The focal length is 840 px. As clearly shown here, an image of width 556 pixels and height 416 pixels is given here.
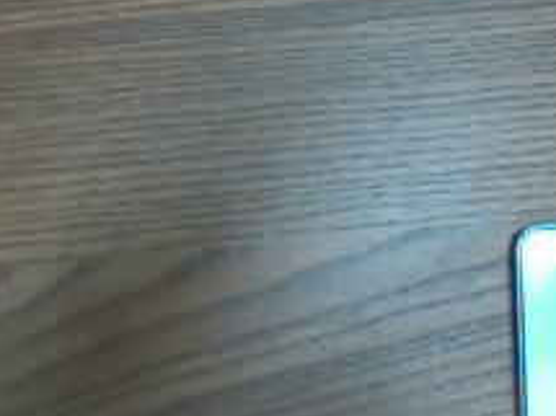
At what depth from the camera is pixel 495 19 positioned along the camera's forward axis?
1.109ft

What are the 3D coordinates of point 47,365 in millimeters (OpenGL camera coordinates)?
(-90, -62, -326)

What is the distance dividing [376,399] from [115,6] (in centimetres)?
18.4

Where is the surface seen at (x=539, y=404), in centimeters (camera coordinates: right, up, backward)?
(10.1, -7.6, -31.6)

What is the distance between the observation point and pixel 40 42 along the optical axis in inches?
13.30

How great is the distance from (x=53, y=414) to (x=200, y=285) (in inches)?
3.01

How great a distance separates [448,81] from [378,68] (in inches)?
1.10

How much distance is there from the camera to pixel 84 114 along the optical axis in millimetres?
335

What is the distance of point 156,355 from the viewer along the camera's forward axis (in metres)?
0.326

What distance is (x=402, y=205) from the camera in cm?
33.1

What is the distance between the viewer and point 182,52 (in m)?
0.337

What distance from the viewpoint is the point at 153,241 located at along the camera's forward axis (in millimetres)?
330

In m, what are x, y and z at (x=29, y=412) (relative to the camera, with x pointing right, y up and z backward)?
(-0.097, -0.080, -0.324)

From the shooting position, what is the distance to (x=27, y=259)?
12.98 inches

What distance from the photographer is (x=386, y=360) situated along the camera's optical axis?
1.068ft

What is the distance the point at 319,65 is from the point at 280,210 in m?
0.059

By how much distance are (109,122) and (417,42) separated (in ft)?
0.407

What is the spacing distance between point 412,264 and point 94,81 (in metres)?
0.143
